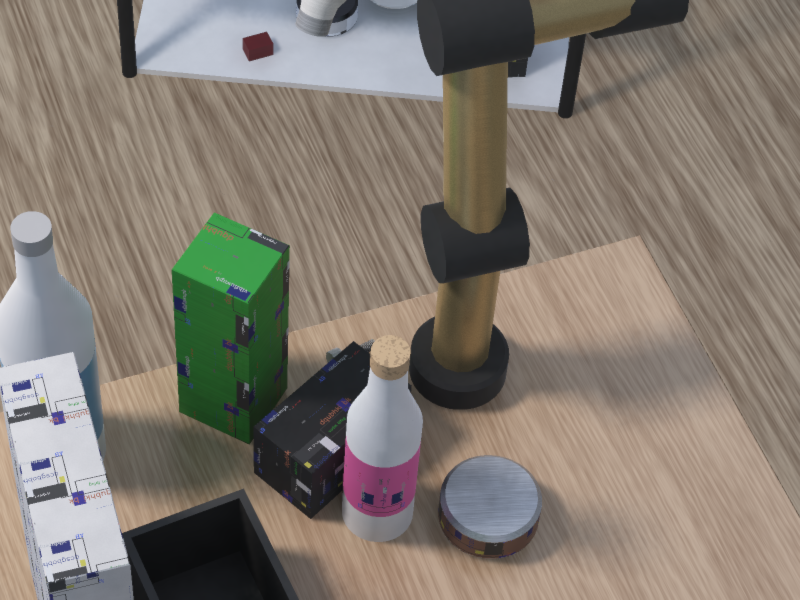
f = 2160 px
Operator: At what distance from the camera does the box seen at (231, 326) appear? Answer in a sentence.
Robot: Looking through the camera, the box seen at (231, 326) is about 1.72 m away.
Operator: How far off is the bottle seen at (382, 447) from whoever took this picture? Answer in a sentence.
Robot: The picture puts the bottle seen at (382, 447) at a depth of 1.68 m.
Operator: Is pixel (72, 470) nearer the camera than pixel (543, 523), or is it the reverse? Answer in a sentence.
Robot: Comparing pixel (72, 470) and pixel (543, 523), the smaller distance from the camera belongs to pixel (72, 470).
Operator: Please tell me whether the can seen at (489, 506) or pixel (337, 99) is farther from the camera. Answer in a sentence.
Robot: Given the can seen at (489, 506) and pixel (337, 99), the farther one from the lens is pixel (337, 99).
